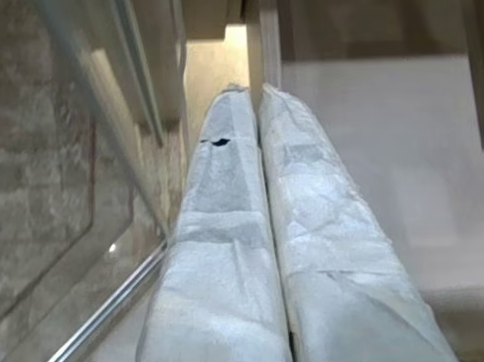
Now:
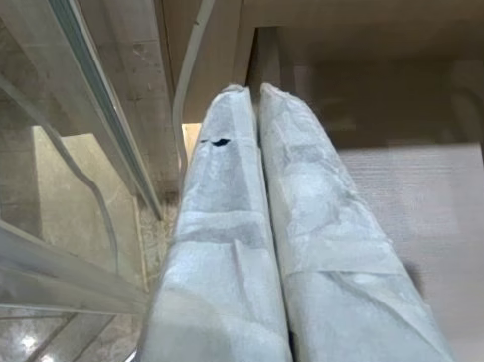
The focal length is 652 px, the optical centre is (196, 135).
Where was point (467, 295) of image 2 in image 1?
[455, 196]
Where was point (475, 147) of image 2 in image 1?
[462, 57]
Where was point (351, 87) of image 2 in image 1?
[343, 3]
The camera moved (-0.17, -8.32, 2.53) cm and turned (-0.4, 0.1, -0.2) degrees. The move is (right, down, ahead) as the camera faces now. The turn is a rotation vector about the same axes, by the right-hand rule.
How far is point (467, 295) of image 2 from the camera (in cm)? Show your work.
Match in image 1: (455, 196)
Lens distortion: small
With the camera's turn undone = (455, 196) rotated by (0.4, -0.1, 0.2) degrees = (453, 192)
Shift in y = 192 - 295 = -103 px
Pixels from centre = 192 - 135 = 57 px
Depth = (focal length * move down - pixels from centre * move ahead) / shift = (652 * (-8.32) - 57 * 2.53) / (-103) = (-5424.64 - 144.21) / (-103) = -5568.85 / (-103) = 54.1 cm
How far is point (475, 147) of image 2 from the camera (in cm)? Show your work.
Match in image 1: (462, 57)
Lens distortion: small
With the camera's turn undone = (462, 57) rotated by (0.4, -0.1, 0.2) degrees = (461, 53)
Shift in y = 53 - 147 = -94 px
Pixels from centre = 53 - 135 = -82 px
Depth = (focal length * move down - pixels from centre * move ahead) / shift = (652 * (-8.32) - (-82) * 2.53) / (-94) = (-5424.64 - (-207.46)) / (-94) = -5217.18 / (-94) = 55.5 cm
